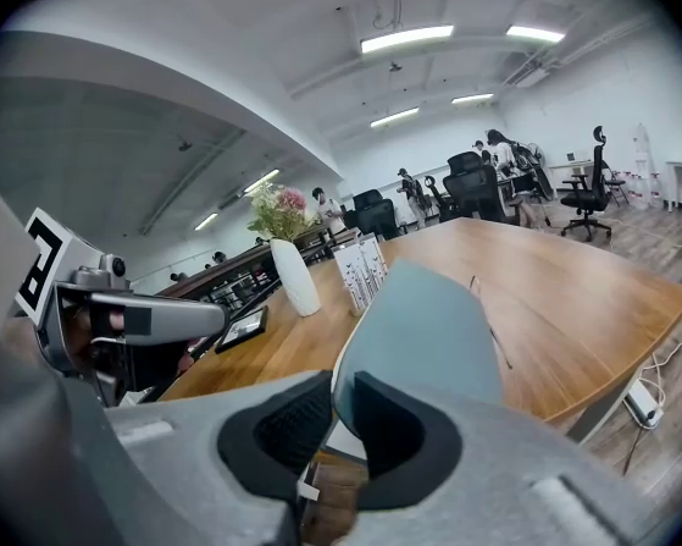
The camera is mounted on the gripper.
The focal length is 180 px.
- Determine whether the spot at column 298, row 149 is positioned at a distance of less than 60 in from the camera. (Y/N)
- N
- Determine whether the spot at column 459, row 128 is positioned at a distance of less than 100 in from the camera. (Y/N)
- N
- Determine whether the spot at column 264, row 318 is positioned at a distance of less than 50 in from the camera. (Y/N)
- Y
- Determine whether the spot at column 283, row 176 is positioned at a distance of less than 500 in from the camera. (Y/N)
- Y
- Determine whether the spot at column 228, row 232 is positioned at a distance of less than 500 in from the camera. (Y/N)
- Y
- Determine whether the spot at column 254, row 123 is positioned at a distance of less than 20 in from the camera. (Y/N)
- N
